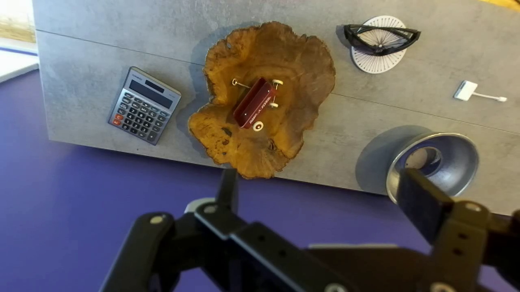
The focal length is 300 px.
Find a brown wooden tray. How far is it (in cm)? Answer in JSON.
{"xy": [268, 152], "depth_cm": 62.6}
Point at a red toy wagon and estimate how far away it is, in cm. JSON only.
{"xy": [255, 103], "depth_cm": 54.9}
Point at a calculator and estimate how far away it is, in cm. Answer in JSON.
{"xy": [145, 106], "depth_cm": 58.5}
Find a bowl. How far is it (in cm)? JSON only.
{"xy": [460, 175], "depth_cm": 65.9}
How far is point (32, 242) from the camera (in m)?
0.459
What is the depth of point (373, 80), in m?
0.597
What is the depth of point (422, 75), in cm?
59.5
